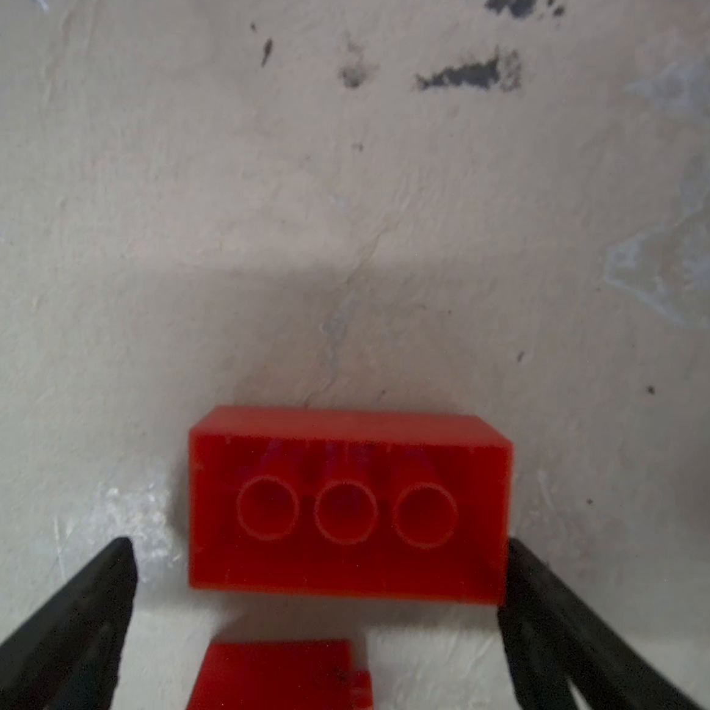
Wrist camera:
[request] For alignment with the chunky red lego located at (340, 502), what lateral step should the arm take?
[reply] Estimate: 6 mm to the right.
[request] Work out whether, in its camera frame, the gripper shifts up or down to point straight at the chunky red lego located at (340, 502).
[reply] Up, as the camera sees it.
